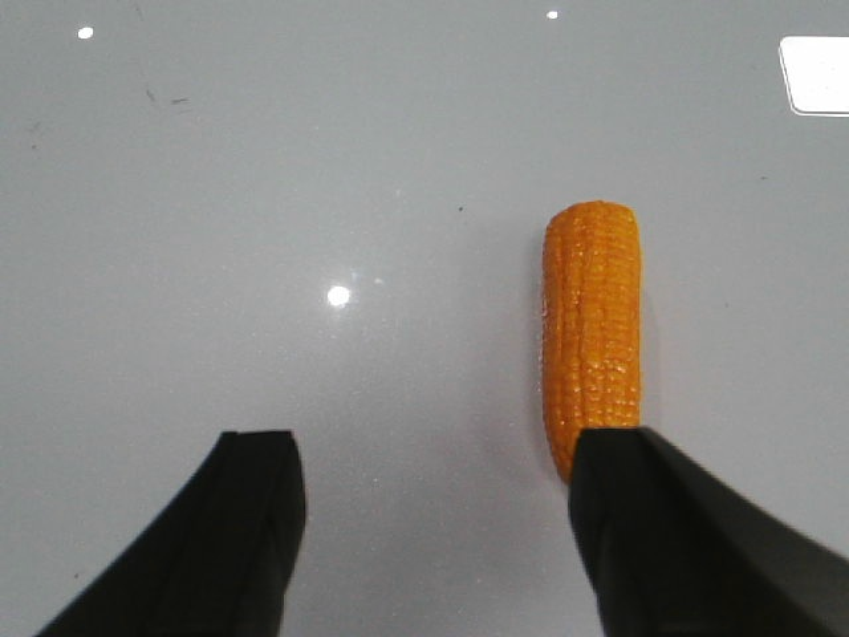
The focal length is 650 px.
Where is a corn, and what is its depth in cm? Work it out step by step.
Pixel: (590, 252)
Opposite edges: (543, 342), (638, 342)
Apparent size = 638 − 543 = 95 px
Physical size ≈ 3.9 cm
Depth = focal length × physical size ÷ apparent size = 650 × 3.9 ÷ 95 = 26.7 cm
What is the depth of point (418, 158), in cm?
38.1
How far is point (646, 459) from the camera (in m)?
0.10
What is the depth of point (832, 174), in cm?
35.3
